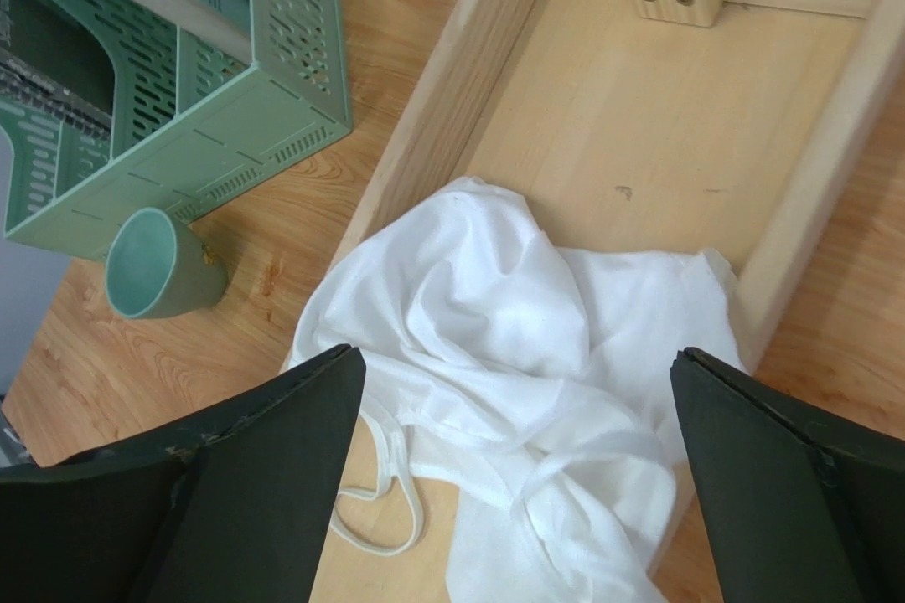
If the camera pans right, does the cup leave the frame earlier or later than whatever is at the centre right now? earlier
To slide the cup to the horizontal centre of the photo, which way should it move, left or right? right
